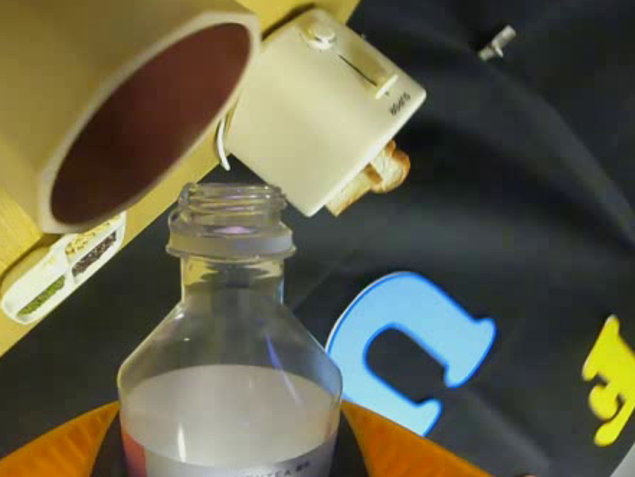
Question: Find how much deeper pixel x=493, y=90 is than pixel x=514, y=19 in this image. In centimeters, please. Leave out the unit.
Answer: 14.1

Question: Give me the depth of pixel x=79, y=127. In centimeters, please. Leave out the unit.
Answer: 7.0

Question: Could you estimate how far pixel x=265, y=440 is from the camera? In centimeters, please. Leave out the unit.
Answer: 9.9

Question: How far away does pixel x=121, y=108 sit from the point where this was shot? In centimeters, please. Leave out the unit.
Answer: 12.8

Question: Next, the distance between pixel x=514, y=19 and pixel x=121, y=108. In centimeters, please. Leave out the unit.
Answer: 110.1

Question: Work out how far pixel x=84, y=322 is from pixel x=265, y=440. In centimeters, please. Leave out the unit.
Answer: 63.1

Question: Can you estimate how far pixel x=199, y=422 is from pixel x=493, y=90? In centimeters, please. Leave out the unit.
Answer: 117.6

Question: Which one is closer up, pixel x=199, y=422 or pixel x=84, y=322?
Answer: pixel x=199, y=422

